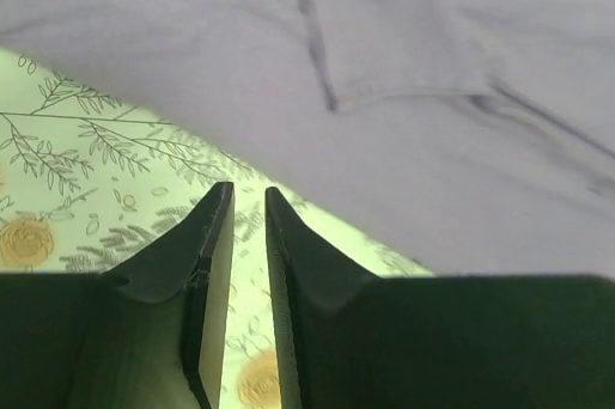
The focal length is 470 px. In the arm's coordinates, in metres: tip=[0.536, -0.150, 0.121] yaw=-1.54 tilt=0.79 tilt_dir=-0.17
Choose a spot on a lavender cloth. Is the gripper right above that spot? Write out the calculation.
Lavender cloth: at (401, 26)
Going straight down, the gripper lands at: (210, 151)
Error right in the image ≈ 0.105 m
Error up in the image ≈ 0.068 m
Image right, in the arm's axes = (cos(yaw), sin(yaw)) = (cos(-1.54), sin(-1.54)) = (0.031, -1.000)
Image up, in the arm's axes = (-sin(yaw), cos(yaw)) = (1.000, 0.031)
Move = error right × image right + error up × image up = 0.105 × (0.031, -1.000) + 0.068 × (1.000, 0.031) = (0.071, -0.103) m
Target = tip + move = (0.536, -0.150) + (0.071, -0.103) = (0.607, -0.253) m
Distance to move = √(0.071² + (-0.103)²) = 0.125 m
Lined up (within 0.02 m)? 0.125 ≥ 0.02, so no
